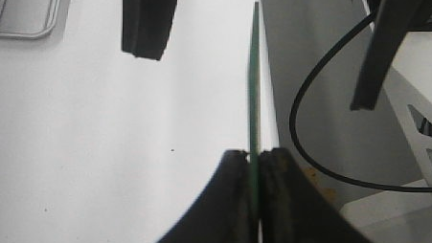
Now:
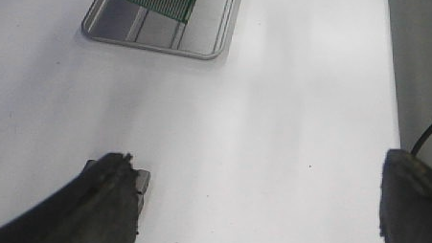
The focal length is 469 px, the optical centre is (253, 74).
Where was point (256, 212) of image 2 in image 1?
[109, 219]
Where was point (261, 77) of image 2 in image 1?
[109, 51]
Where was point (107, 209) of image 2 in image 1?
on the gripper
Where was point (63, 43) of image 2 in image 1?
out of view
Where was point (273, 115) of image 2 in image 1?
[125, 96]
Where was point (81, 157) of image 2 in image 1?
out of view
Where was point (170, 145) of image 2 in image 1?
out of view
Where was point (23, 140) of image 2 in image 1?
out of view
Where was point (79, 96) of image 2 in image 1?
out of view
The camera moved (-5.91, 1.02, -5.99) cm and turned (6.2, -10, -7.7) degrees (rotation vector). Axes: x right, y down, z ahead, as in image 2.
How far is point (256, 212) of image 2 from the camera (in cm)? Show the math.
In image 1: (109, 219)
Lens distortion: small
Without the rotation = (109, 219) rotated by (-6.2, 10, 7.7) degrees = (170, 254)
Parallax in x = 170 - 256 = -86 px
Pixels from centre = 170 - 253 = -83 px
Depth = (focal length · move right - pixels from centre · move ahead) / parallax = (469 · (-5.91) - (-83) · (-5.99)) / (-86) = (-2771.79 - 497.17) / (-86) = -3268.96 / (-86) = 38.0 cm
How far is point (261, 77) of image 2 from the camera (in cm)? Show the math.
In image 1: (109, 51)
Lens distortion: small
Without the rotation = (109, 51) rotated by (-6.2, 10, 7.7) degrees = (196, 89)
Parallax in x = 196 - 261 = -65 px
Pixels from centre = 196 - 253 = -57 px
Depth = (focal length · move right - pixels from centre · move ahead) / parallax = (469 · (-5.91) - (-57) · (-5.99)) / (-65) = (-2771.79 - 341.43) / (-65) = -3113.22 / (-65) = 47.9 cm
